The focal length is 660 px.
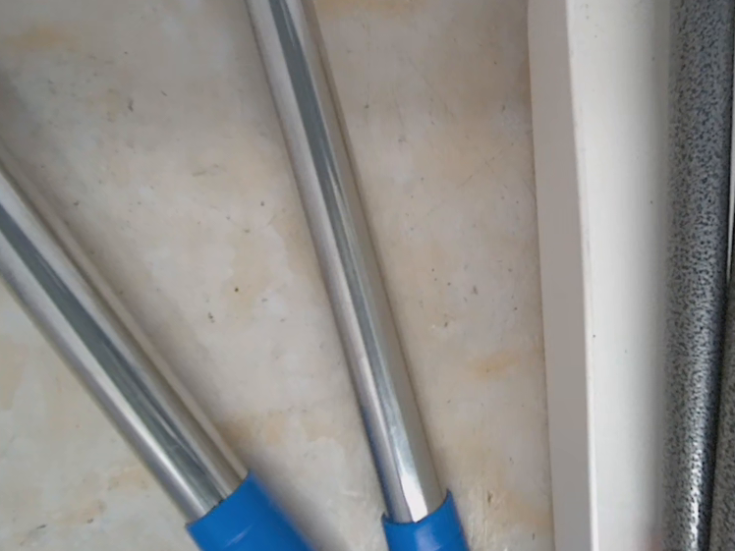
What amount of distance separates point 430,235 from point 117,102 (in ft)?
0.362

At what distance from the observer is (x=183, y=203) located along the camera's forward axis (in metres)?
0.236

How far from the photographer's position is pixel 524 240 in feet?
0.784

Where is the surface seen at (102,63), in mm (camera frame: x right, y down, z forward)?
(-82, -65, 230)

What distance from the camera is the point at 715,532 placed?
21.3 centimetres

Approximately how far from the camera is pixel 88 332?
21.9 cm

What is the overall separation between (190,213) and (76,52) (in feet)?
0.193

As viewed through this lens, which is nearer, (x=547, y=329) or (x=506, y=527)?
(x=547, y=329)

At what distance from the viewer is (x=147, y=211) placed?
0.237 meters

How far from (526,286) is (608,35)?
0.305 ft

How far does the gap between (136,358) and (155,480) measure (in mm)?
37

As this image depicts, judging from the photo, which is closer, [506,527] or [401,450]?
[401,450]

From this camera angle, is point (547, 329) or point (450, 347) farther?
point (450, 347)

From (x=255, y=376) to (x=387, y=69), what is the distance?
11.0cm

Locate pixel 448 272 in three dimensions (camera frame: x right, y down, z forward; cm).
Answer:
(3.1, -0.1, 24.0)

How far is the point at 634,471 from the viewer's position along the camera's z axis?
0.247 metres

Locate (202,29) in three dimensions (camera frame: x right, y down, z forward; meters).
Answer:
(-0.052, -0.077, 0.229)

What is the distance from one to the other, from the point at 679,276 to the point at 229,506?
0.535 feet

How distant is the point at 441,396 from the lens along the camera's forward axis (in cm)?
24.5

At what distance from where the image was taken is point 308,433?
0.246m

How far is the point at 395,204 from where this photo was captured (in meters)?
0.237
